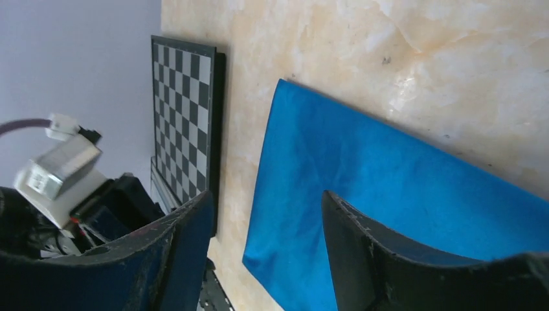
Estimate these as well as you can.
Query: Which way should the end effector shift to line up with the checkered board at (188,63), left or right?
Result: Left, that's it.
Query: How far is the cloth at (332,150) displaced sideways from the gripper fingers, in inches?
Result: 2.1 in to the right or so.
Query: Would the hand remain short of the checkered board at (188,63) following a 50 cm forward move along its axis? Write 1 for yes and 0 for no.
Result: 0
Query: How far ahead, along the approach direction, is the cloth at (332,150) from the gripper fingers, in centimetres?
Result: 7.9 cm ahead.
